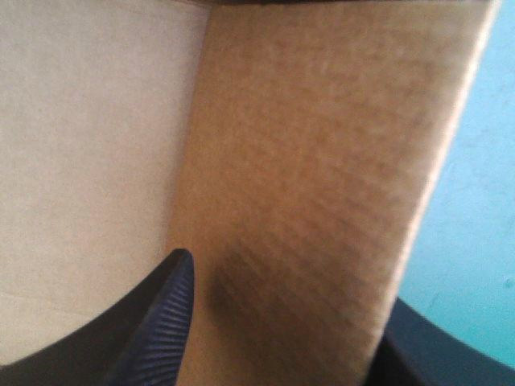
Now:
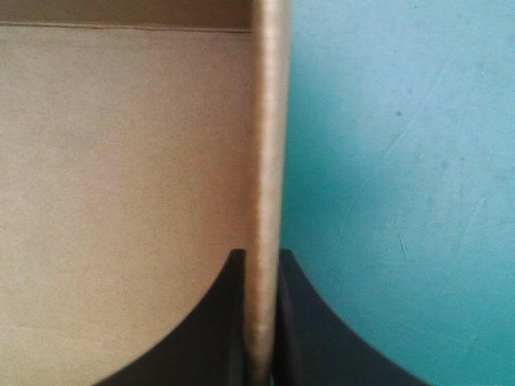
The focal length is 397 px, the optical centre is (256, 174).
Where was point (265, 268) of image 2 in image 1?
moved
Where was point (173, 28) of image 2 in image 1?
out of view
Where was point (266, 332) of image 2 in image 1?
moved
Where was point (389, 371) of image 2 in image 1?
on the gripper
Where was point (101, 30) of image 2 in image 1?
out of view
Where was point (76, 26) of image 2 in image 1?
out of view
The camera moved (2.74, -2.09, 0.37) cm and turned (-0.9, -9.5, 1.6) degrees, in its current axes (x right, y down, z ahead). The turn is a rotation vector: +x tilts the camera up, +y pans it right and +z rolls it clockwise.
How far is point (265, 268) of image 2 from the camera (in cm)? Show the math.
Same point in image 1: it moved, so can't triangulate
Depth ≈ 9.3 cm
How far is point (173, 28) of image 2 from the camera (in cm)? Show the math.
Same point in image 1: out of view, so can't triangulate
Depth ≈ 15.0 cm
